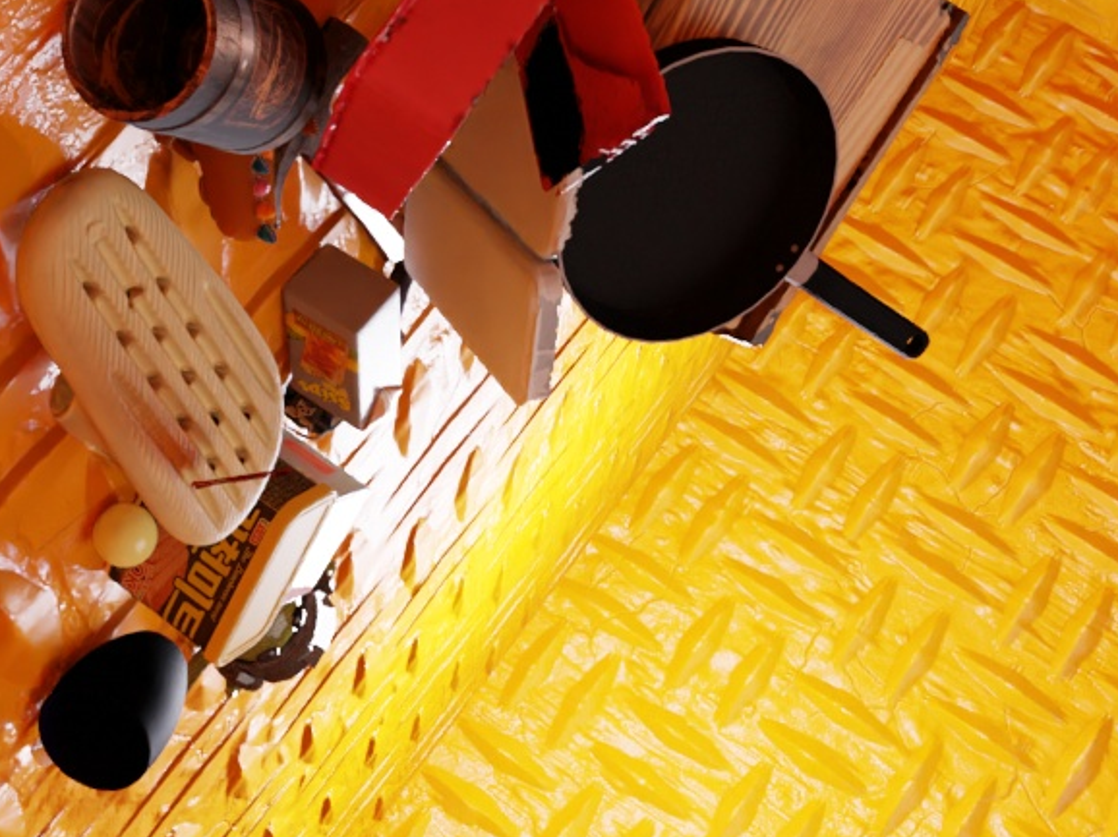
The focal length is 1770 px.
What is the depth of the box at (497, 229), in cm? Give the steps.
Edges: (513, 54), (488, 369)
Real size across the view ≈ 18.9 cm
Size in pixels = √((513 - 488)² + (369 - 54)²) = 316 px
Distance = focal length × real size / size in pixels = 1770 × 18.9 / 316 = 105.9 cm
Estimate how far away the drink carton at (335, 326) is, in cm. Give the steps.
Edges: (339, 248), (341, 422)
Real size across the view ≈ 11.7 cm
Size in pixels = √((341 - 339)² + (422 - 248)²) = 174 px
Distance = focal length × real size / size in pixels = 1770 × 11.7 / 174 = 119.0 cm
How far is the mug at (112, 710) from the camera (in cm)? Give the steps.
Edges: (113, 637), (113, 791)
Real size across the view ≈ 10.6 cm
Size in pixels = 791 - 637 = 154 px
Distance = focal length × real size / size in pixels = 1770 × 10.6 / 154 = 121.8 cm
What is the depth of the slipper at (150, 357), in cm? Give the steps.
Edges: (44, 199), (260, 499)
Real size across the view ≈ 19.0 cm
Size in pixels = √((260 - 44)² + (499 - 199)²) = 370 px
Distance = focal length × real size / size in pixels = 1770 × 19.0 / 370 = 90.9 cm
